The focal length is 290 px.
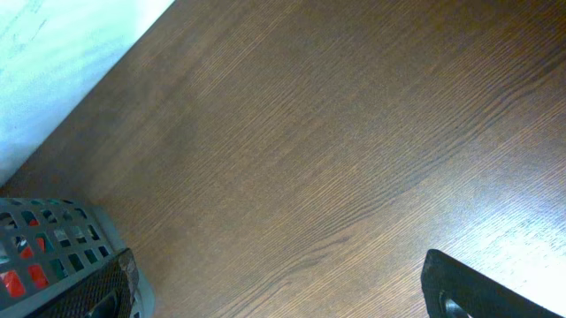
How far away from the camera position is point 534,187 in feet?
1.040

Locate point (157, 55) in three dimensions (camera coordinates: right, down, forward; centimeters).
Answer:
(-18.5, -15.5, 43.1)

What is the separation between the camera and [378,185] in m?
0.354

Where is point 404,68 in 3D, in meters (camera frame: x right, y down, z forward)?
(0.153, -0.110, 0.352)

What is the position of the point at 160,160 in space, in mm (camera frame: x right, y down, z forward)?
(-177, 4, 423)

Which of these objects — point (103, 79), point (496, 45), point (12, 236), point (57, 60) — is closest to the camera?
point (12, 236)

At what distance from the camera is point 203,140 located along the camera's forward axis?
1.341 ft

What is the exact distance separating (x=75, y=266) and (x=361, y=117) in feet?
1.291

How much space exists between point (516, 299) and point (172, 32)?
18.71 inches

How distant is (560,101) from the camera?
0.315 m

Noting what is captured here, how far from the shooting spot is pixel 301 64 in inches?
15.01

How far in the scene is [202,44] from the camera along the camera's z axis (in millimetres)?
414

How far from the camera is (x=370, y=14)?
1.194 feet

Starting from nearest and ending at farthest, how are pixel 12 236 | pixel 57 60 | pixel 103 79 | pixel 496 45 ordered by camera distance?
pixel 12 236 < pixel 496 45 < pixel 57 60 < pixel 103 79

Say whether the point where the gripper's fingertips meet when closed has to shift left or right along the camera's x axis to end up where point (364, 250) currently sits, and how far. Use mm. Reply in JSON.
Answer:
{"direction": "right", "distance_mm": 105}

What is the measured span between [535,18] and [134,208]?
57.0 centimetres

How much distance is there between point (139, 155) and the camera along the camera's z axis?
1.417 ft

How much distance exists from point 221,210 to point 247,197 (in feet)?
0.138

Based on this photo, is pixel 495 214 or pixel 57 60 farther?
pixel 57 60

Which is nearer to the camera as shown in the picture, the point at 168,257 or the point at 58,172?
the point at 168,257

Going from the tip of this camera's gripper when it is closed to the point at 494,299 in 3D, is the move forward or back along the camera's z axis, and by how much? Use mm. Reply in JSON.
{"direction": "back", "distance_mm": 31}

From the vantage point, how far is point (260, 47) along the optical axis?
0.395 metres

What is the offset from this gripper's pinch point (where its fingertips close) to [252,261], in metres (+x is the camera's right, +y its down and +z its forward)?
(-0.037, 0.106, 0.292)

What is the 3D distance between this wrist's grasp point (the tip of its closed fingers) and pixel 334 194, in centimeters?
28.0

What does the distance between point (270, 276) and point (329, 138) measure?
19.8 centimetres

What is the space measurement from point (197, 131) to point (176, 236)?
0.508 ft

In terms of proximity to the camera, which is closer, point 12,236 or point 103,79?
point 12,236
